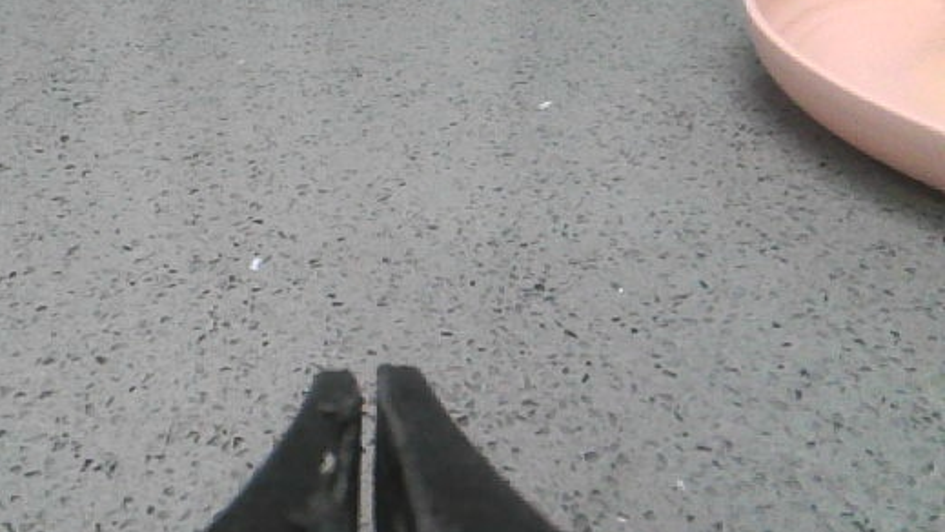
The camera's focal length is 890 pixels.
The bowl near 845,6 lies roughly 0.306 m from the fingertips.
